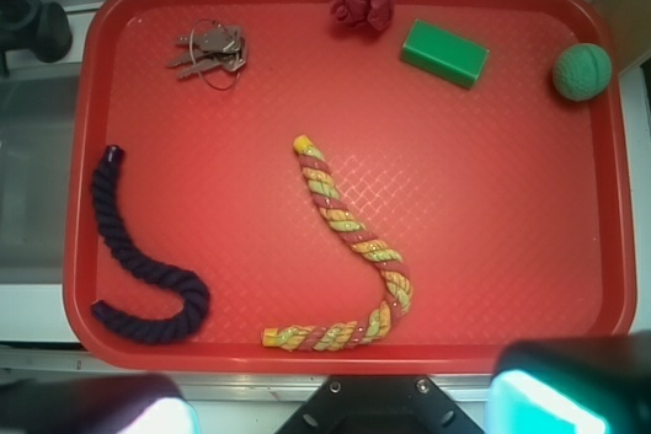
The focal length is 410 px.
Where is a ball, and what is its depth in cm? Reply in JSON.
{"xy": [581, 70], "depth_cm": 29.0}
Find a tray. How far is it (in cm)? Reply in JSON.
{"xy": [341, 354], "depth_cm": 28.5}
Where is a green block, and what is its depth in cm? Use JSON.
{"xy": [446, 52], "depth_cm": 30.4}
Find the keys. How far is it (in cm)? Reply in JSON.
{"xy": [208, 52], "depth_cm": 30.6}
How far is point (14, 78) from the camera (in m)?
0.308
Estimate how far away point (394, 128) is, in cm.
30.7
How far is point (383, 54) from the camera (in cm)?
31.2
